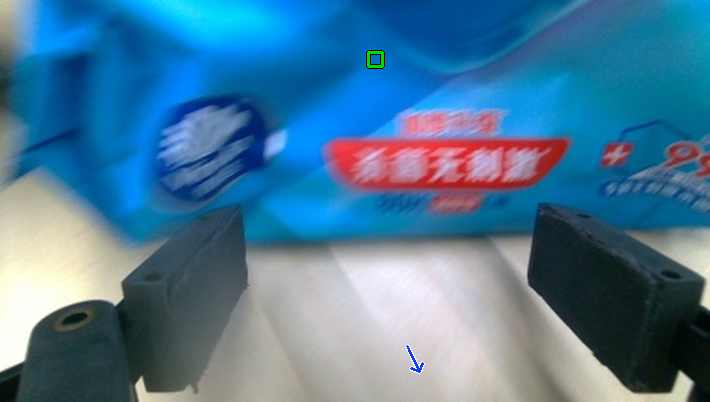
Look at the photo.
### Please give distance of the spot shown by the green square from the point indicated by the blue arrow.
8.0 centimeters

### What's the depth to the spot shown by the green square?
8.5 centimeters

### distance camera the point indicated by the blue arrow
9.7 centimeters

